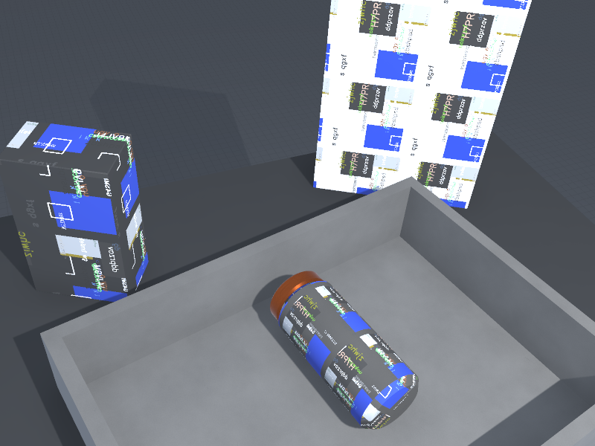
Question: Determine whether the box at (76, 209) or point (346, 105) is closer to the camera.
Answer: the box at (76, 209)

Question: The jar at (344, 350) vs point (135, 221): is the first one farther from the camera? Reply YES or NO.
Answer: NO

Question: How do point (123, 323) and point (367, 43) compare, which is closer to the camera?
Answer: point (123, 323)

Question: I need the actual distance from point (123, 323) to the box at (76, 209), not the on-screen one.
Answer: 10.8 centimetres

Question: is the camera less than 30 centimetres away from point (294, 398)
Reply YES or NO.
Answer: NO

Question: How far away from the viewer does point (197, 281) sit?
Answer: 57.6 centimetres

Question: Estimate depth: point (512, 391).
Answer: 59.2 centimetres

